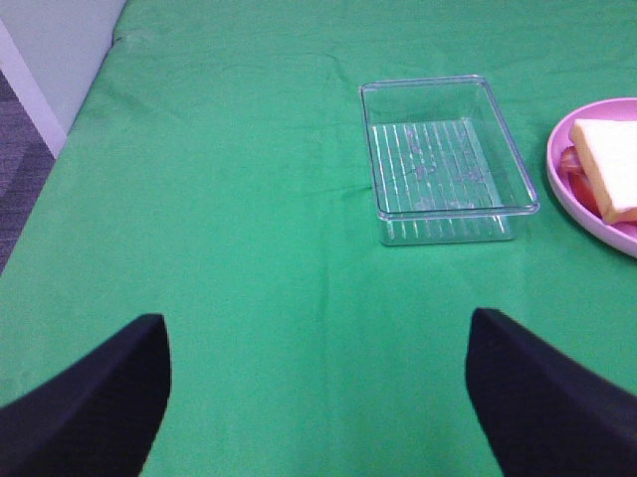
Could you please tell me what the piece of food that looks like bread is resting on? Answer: It is resting on a pink plate.
What distance is the spot at pixel (236, 450) from the camera at? Answer in a sentence. Answer: The camera is 13.2 in from the spot at pixel (236, 450).
Which is at a greater distance from the camera, the spot at pixel (144, 453) or the spot at pixel (573, 174)? Tell me briefly. Answer: The spot at pixel (573, 174), I'd say.
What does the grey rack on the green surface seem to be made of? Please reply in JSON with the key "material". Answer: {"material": "metal"}
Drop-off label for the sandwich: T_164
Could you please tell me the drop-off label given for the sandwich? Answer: The drop-off label for the sandwich is T_164.
Figure out whether the spot at pixel (344, 435) or the spot at pixel (515, 102) is nearer the camera. Answer in a sentence. Answer: Pretty sure it's the spot at pixel (344, 435).
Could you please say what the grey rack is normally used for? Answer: It is normally used for holding or draining items.
camera to the sandwich at (609, 174) distance pls
Tell me briefly. Answer: 16.5 in, roughly.
